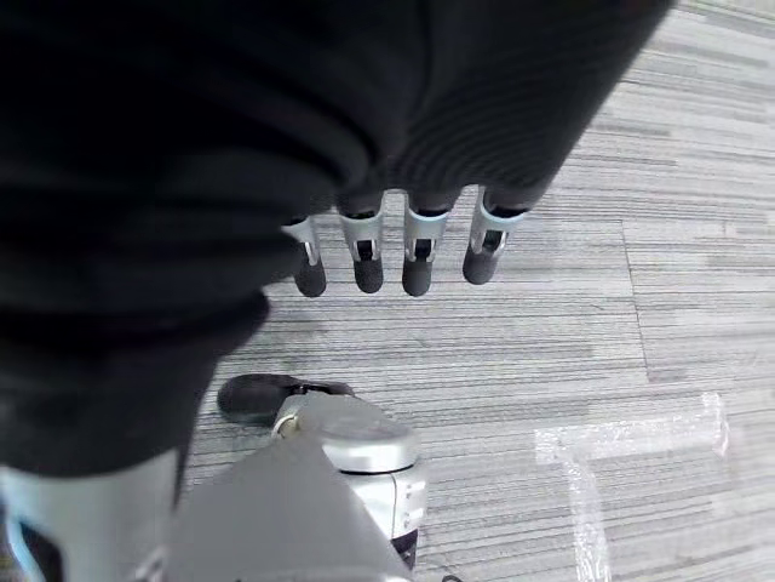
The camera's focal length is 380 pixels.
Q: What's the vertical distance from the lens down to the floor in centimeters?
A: about 57.7 centimetres
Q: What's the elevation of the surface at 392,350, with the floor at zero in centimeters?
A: about 0.0 centimetres
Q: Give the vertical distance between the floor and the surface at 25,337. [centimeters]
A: about 51.7 centimetres
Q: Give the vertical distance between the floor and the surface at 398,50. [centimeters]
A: about 53.4 centimetres
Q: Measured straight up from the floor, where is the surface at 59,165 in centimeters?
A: about 53.1 centimetres
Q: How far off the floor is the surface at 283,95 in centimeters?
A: about 53.0 centimetres
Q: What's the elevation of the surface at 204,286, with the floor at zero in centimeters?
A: about 51.2 centimetres
